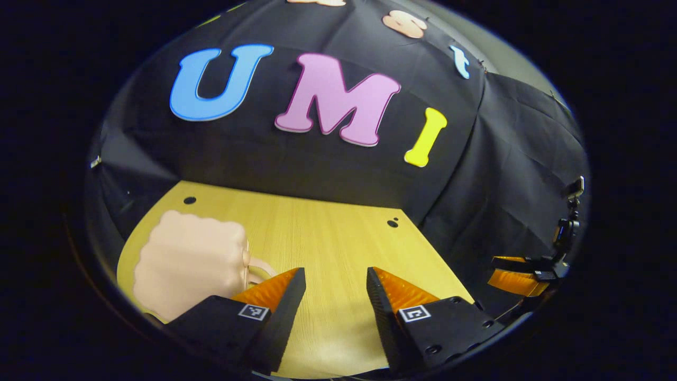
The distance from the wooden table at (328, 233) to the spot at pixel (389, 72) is 66.1 cm.
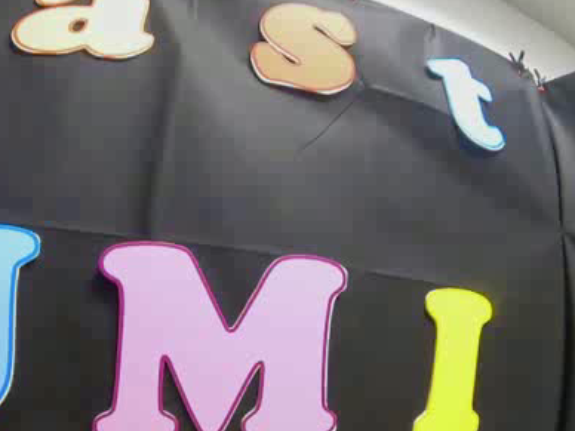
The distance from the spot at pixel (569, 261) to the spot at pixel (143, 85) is 93.5 cm.
